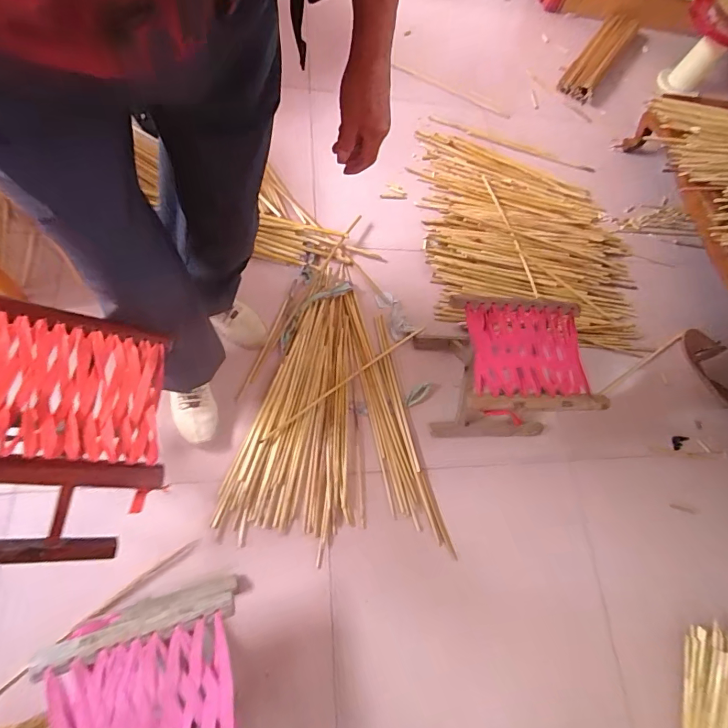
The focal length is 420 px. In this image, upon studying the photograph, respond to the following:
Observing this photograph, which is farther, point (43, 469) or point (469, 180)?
point (469, 180)

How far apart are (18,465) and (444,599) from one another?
74.6cm

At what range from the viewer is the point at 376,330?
1.033 metres

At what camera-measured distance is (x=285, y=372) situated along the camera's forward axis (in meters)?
0.942

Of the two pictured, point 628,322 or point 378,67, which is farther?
point 628,322

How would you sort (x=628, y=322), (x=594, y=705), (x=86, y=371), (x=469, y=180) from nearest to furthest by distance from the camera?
(x=86, y=371) → (x=594, y=705) → (x=628, y=322) → (x=469, y=180)

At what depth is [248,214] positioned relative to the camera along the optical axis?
0.634m

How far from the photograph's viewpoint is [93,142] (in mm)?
455

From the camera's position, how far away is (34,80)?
1.312 ft

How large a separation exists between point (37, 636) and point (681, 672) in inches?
45.56

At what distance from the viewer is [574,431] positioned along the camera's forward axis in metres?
1.159

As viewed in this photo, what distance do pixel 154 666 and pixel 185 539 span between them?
221 millimetres

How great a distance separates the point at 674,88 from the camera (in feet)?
5.120

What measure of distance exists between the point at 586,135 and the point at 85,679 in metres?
1.903

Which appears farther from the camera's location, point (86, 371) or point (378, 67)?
point (86, 371)

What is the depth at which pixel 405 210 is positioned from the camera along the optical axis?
46.58 inches

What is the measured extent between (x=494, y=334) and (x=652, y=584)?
0.653m

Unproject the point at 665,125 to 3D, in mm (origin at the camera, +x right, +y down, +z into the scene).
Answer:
(876, -691, 1219)

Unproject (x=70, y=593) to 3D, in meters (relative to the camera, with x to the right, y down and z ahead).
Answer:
(-0.506, 0.397, 0.726)

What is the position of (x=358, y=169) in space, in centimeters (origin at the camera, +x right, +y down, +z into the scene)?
(-0.7, -23.6, 50.9)

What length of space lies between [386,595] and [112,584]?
1.628ft

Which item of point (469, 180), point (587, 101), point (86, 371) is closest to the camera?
point (86, 371)

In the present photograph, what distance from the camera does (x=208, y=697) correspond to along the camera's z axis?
0.605m
